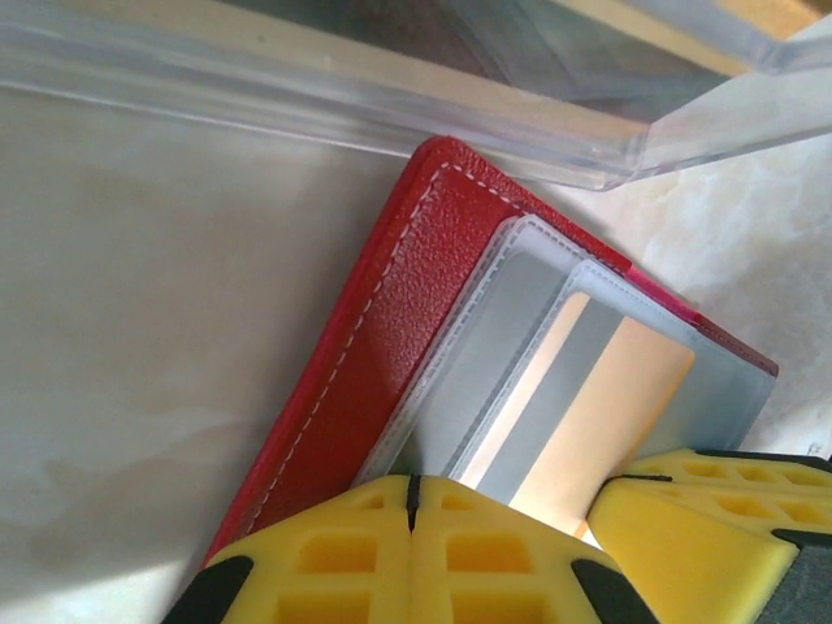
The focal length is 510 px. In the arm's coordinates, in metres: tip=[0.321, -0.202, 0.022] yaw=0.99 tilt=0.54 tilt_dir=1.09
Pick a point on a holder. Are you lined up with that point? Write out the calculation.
Holder: at (371, 352)
Where the gripper would land: (386, 471)
Error right in the picture: about -0.007 m
Error up in the picture: about 0.033 m
Picture right, in the arm's axes = (cos(yaw), sin(yaw)) = (cos(0.99), sin(0.99)) = (0.549, 0.836)
Picture up, in the arm's axes = (-sin(yaw), cos(yaw)) = (-0.836, 0.549)
Move = error right * picture right + error up * picture up = -0.007 * (0.549, 0.836) + 0.033 * (-0.836, 0.549) = (-0.031, 0.012) m
Target = tip + move = (0.321, -0.202) + (-0.031, 0.012) = (0.290, -0.190) m
Distance to move = sqrt((-0.031)^2 + 0.012^2) = 0.033 m
Lined up (within 0.02 m)? 0.033 >= 0.02, so no
